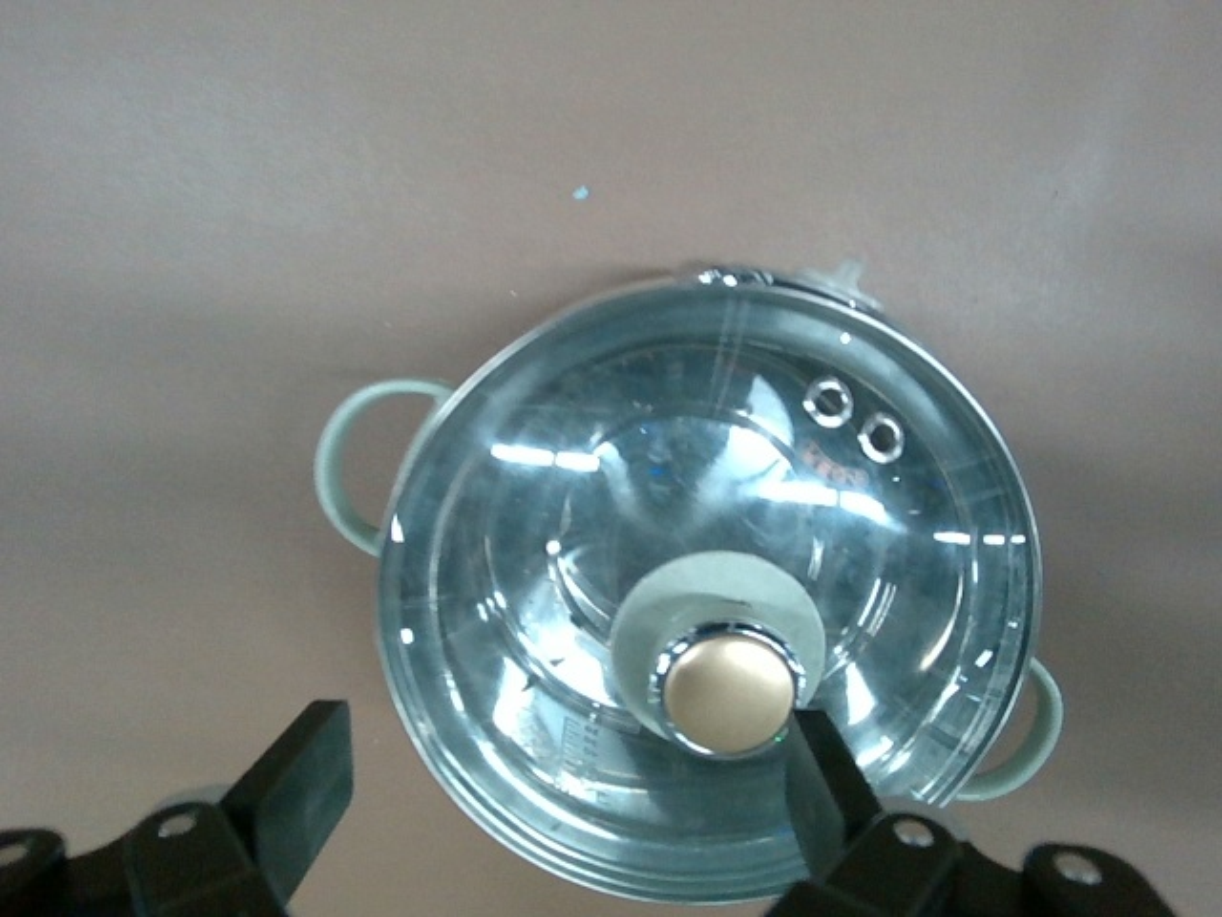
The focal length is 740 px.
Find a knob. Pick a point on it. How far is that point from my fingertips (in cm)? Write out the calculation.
Where the fingertips would meet: at (570, 746), depth ~ 16.4 cm
Knob: at (724, 690), depth ~ 21.0 cm
Ahead = object depth - fingertip depth = 21.0 - 16.4 = 4.6 cm
Right of the fingertips ~ 4.1 cm
Down from the fingertips ~ 0.1 cm
Straight-line distance = sqrt(ahead**2 + right**2 + down**2) = sqrt(4.6**2 + 4.1**2 + 0.1**2) = 6.2 cm
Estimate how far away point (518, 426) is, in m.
0.279
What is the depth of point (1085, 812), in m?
0.435
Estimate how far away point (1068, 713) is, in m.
0.422
